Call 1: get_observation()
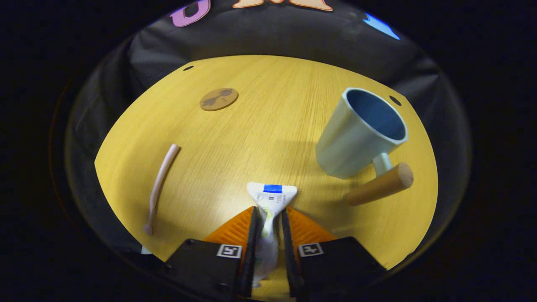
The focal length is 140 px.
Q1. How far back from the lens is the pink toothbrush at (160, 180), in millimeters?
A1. 161 mm.

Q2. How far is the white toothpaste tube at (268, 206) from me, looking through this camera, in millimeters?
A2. 131 mm.

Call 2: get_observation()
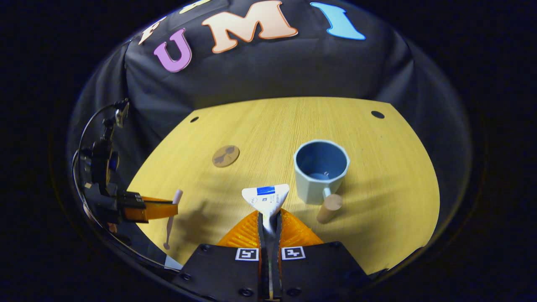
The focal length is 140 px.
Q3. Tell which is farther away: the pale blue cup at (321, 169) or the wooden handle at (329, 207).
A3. The pale blue cup.

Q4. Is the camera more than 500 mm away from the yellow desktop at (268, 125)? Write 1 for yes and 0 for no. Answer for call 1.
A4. 0

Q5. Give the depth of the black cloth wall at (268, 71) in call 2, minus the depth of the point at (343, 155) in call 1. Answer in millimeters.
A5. 347 mm.

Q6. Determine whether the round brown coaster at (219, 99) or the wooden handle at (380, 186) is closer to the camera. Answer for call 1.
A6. The wooden handle.

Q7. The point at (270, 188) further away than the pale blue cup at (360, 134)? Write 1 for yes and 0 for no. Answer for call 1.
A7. 1

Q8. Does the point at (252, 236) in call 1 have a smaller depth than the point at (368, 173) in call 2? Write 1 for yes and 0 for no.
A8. 1

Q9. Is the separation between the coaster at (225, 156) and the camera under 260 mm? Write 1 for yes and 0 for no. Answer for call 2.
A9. 0

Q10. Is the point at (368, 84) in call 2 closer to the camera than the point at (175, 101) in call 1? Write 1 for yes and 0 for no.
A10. 0

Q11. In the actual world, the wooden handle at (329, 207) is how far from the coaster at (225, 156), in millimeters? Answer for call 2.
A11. 309 mm.

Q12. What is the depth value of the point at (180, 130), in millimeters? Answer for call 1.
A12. 215 mm.

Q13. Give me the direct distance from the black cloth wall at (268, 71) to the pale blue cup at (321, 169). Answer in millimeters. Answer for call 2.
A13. 497 mm.

